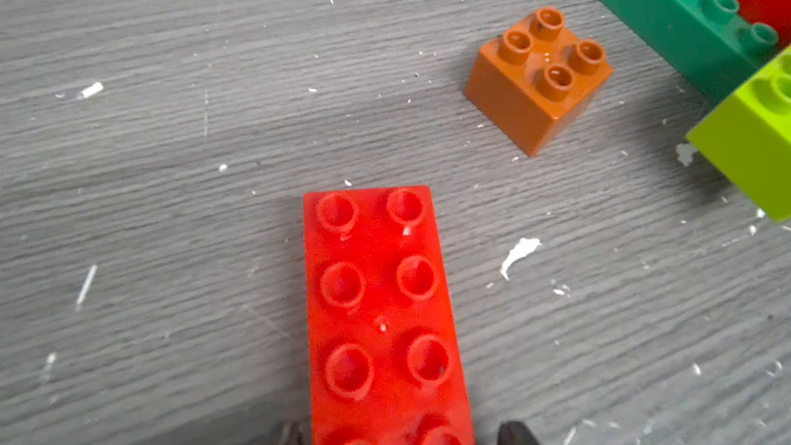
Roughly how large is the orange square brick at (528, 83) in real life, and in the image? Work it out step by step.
Physical size ≈ 3.6 cm
Endpoints: (493, 120), (574, 35)
Size in pixels = √((574 − 493)² + (120 − 35)²) = 117 px
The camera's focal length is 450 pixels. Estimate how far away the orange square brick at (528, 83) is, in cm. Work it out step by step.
Depth = focal length × physical size / size in pixels = 450 × 3.6 / 117 = 13.8 cm
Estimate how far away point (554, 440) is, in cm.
10.5
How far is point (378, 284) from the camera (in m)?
0.093
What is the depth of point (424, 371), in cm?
8.6
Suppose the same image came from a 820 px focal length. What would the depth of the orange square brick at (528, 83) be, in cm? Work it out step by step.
Depth = focal length × physical size / size in pixels = 820 × 3.6 / 117 = 25.2 cm
